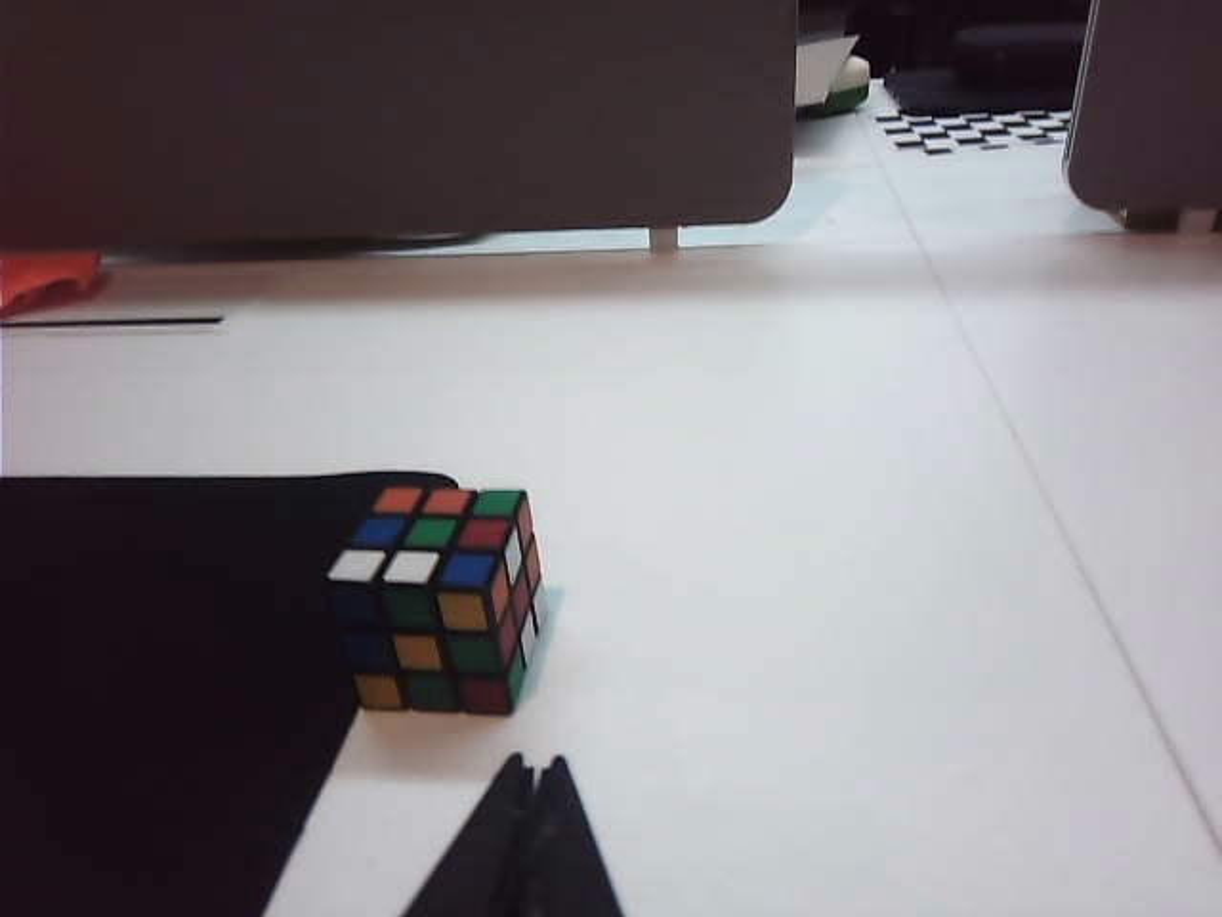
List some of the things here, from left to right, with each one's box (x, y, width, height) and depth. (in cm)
1. black mat: [0, 474, 453, 443]; 32.1 cm
2. orange cloth: [0, 250, 99, 65]; 70.7 cm
3. rubik's cube: [328, 487, 218, 227]; 28.1 cm
4. black and white checkerboard: [876, 111, 195, 44]; 99.8 cm
5. black mat: [884, 69, 189, 48]; 112.3 cm

